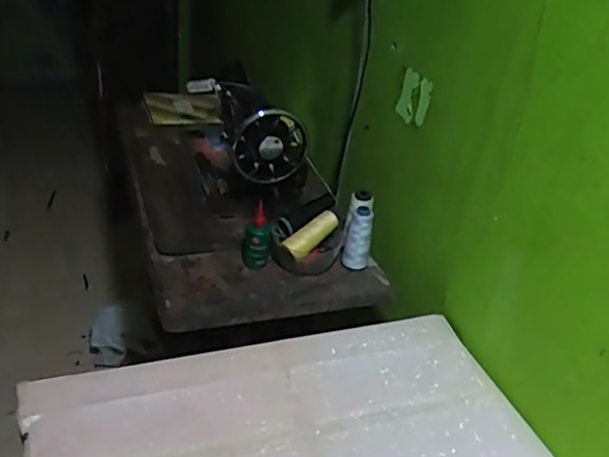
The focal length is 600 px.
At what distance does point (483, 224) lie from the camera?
2.995 feet

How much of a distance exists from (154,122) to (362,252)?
74.0cm

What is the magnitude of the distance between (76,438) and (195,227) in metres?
0.446

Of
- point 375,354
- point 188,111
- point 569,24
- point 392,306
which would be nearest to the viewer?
point 569,24

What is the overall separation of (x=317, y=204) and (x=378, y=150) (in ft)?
0.601

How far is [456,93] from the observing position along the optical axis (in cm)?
97.1

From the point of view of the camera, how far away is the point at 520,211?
838 mm

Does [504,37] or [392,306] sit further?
[392,306]

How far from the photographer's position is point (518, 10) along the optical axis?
79.3 cm

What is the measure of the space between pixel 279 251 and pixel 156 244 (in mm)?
220

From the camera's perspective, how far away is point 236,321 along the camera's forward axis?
3.109ft

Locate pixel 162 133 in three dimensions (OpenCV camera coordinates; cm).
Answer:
(-35.0, -23.6, 149.2)

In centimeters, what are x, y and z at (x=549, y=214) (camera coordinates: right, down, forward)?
(31.7, -1.9, 78.4)

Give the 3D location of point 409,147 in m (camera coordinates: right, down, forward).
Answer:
(0.191, -0.148, 1.096)

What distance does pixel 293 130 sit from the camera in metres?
1.075

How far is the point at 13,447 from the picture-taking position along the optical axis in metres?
1.536

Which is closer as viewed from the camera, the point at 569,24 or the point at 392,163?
the point at 569,24

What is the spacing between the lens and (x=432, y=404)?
816 millimetres

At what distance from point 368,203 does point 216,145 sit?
1.681 feet

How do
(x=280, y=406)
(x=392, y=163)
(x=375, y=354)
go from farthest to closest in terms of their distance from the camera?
(x=392, y=163) > (x=375, y=354) > (x=280, y=406)

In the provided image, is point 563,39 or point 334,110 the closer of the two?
point 563,39

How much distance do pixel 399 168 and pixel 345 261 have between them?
20.5 centimetres

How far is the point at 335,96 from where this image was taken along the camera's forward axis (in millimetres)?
1293
